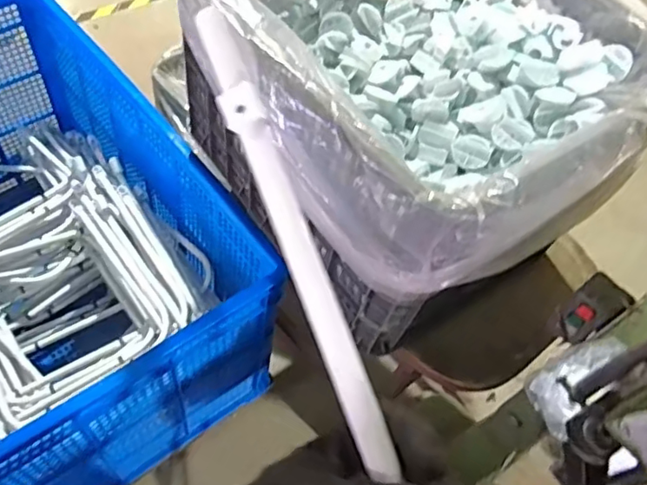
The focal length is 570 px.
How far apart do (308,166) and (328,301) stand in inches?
17.47

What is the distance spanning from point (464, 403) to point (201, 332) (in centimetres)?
94.0

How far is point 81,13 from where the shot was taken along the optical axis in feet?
8.198

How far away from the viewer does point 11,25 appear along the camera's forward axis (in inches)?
59.05

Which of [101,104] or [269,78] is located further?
[101,104]

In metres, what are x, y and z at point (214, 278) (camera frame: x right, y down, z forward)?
(-0.260, 0.084, 1.309)

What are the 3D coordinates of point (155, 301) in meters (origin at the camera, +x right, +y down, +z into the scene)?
(-0.366, 0.128, 1.192)

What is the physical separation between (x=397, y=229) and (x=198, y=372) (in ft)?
2.018

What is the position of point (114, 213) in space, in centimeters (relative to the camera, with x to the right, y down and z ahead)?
(-48.7, -6.5, 127.9)

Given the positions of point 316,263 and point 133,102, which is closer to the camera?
point 316,263

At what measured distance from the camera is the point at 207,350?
3.454 ft

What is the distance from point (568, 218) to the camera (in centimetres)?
78.5

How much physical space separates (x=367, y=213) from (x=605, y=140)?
262mm

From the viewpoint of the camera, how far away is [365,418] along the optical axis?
28.9cm

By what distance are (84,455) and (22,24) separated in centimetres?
118.9

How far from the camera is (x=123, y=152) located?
143.3 cm

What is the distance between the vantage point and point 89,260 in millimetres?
1458

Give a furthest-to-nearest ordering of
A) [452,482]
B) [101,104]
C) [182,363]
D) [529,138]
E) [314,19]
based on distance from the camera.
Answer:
[101,104] > [182,363] > [314,19] > [529,138] > [452,482]

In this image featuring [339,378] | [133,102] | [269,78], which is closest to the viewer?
[339,378]

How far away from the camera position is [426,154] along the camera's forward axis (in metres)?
0.782

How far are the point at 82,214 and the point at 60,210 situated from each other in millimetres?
120

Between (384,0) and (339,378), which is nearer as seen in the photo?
(339,378)

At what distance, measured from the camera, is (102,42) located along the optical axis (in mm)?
2522
